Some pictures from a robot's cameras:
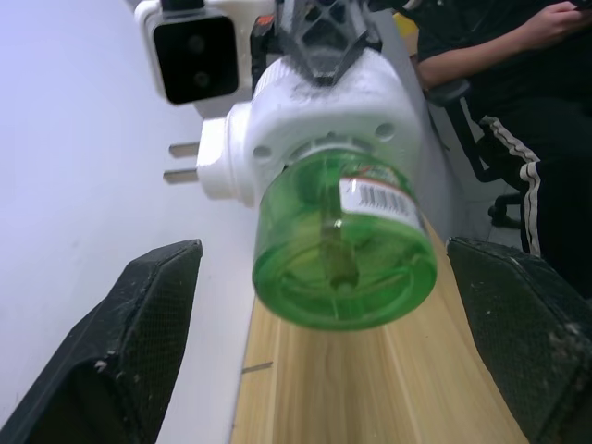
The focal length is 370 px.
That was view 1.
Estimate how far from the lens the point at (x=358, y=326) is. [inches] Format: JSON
{"answer_in": 4.0}
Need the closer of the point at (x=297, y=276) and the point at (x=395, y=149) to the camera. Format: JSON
{"answer": "point at (x=297, y=276)"}
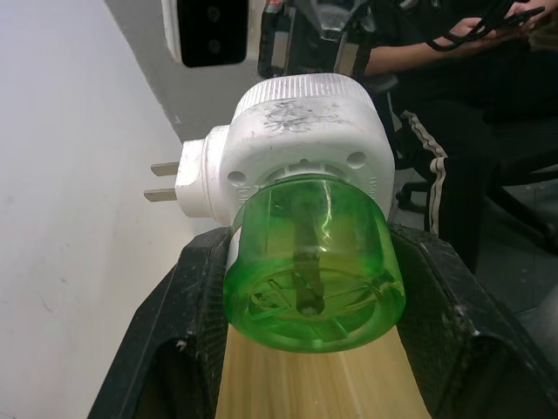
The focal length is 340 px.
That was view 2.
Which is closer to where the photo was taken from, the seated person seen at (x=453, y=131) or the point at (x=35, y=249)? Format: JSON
{"answer": "point at (x=35, y=249)"}
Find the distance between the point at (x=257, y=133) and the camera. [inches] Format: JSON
{"answer_in": 3.6}
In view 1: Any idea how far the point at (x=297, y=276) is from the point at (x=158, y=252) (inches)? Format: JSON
{"answer_in": 1.4}
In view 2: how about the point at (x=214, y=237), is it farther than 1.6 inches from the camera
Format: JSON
{"answer": true}
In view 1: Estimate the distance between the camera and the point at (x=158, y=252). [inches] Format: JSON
{"answer_in": 3.5}
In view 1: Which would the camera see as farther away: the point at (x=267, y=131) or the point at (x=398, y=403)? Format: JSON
{"answer": "point at (x=398, y=403)"}
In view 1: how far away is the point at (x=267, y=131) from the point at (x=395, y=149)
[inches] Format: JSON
{"answer_in": 1.5}
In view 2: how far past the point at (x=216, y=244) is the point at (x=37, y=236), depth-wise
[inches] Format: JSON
{"answer_in": 8.1}
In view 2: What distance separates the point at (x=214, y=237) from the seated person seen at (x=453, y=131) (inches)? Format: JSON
{"answer_in": 36.9}
